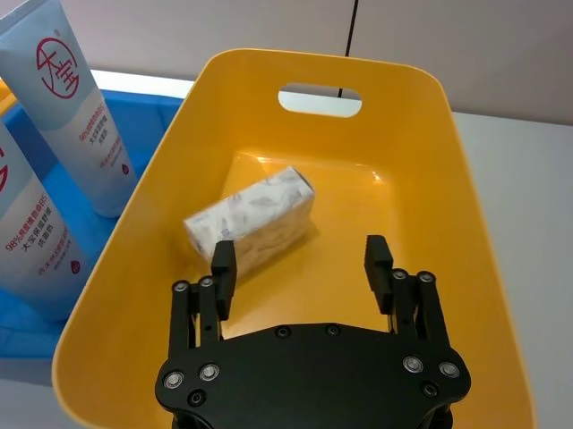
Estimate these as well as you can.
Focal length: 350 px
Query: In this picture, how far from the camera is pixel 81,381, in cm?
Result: 15.0 cm
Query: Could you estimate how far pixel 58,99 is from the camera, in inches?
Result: 8.8 in
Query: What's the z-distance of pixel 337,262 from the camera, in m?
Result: 0.314 m
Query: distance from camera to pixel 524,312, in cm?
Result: 28.7 cm
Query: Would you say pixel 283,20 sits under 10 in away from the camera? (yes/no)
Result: no
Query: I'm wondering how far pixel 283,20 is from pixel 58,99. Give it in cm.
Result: 25.6 cm
